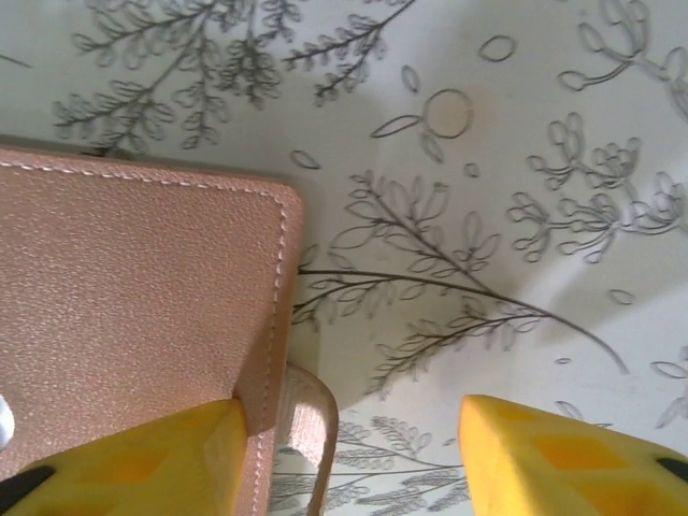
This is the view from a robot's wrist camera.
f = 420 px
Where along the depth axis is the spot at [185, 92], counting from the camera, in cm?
Estimated at 7.3cm.
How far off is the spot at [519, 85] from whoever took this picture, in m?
0.077m from the camera.
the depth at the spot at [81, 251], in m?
Estimated at 0.079m.
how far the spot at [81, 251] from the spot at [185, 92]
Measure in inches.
The distance is about 1.4in.
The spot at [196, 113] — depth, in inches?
Approximately 2.9in.
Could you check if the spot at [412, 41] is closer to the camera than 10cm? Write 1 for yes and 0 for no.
1
